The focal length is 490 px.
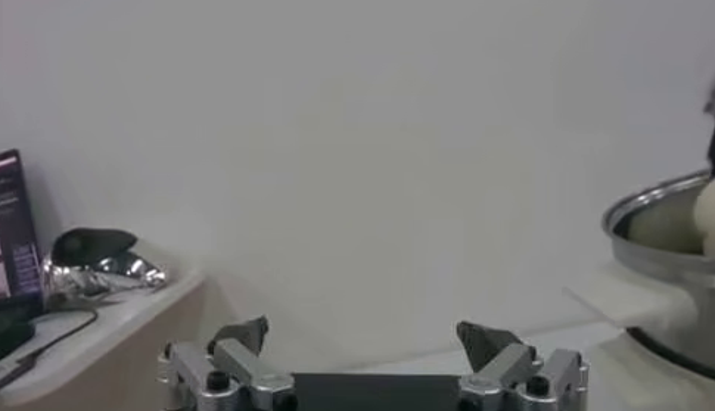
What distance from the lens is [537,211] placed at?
2.214 feet

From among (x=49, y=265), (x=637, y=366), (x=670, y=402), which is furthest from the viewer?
(x=49, y=265)

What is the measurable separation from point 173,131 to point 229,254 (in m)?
0.203

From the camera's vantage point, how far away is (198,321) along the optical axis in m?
0.766

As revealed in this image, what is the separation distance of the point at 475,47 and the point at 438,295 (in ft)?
1.144

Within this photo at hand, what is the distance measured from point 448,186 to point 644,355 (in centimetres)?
38.7

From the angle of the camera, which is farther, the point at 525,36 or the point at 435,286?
the point at 435,286

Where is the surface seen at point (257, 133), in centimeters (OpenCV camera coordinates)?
(-14.7, -10.6, 70.9)

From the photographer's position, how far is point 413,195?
0.694m

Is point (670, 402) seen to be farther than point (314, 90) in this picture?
No

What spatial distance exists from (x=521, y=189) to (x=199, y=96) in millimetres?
480

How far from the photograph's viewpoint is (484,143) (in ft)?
2.199

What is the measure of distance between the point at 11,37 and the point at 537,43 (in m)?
0.784

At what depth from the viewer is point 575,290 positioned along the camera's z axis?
1.106 ft

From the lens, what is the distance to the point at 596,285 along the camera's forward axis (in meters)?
0.330

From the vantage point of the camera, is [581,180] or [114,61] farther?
[114,61]

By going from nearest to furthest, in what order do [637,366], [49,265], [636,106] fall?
[637,366] < [636,106] < [49,265]

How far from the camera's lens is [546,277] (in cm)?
68.7

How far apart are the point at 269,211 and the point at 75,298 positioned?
308 mm

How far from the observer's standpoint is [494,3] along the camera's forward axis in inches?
25.23

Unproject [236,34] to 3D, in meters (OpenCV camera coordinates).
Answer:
(-0.174, -0.245, 0.691)

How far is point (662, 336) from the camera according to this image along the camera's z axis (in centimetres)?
31.0

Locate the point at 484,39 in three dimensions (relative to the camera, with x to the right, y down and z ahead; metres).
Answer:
(0.168, -0.221, 0.649)
